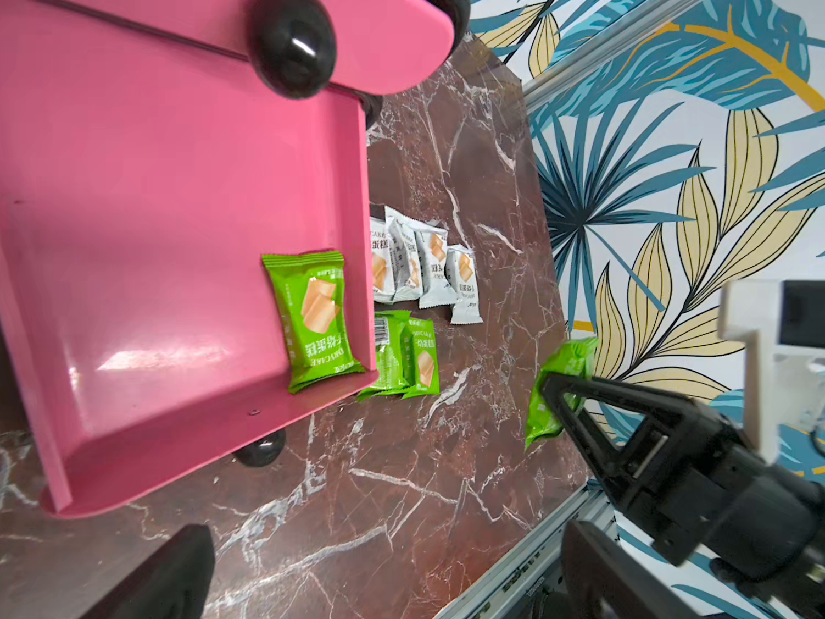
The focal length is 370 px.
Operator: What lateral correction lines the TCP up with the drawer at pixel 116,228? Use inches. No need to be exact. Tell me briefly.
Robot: Taken left-right from the claw, the drawer at pixel 116,228 is located 5 inches left.
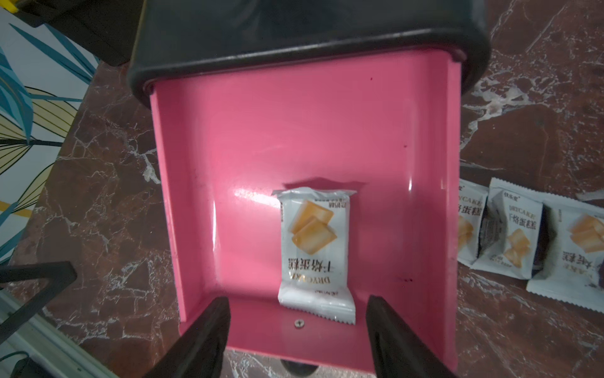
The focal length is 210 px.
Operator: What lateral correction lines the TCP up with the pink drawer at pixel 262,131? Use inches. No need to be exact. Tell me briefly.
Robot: Taken left-right from the claw, the pink drawer at pixel 262,131 is located 1 inch left.
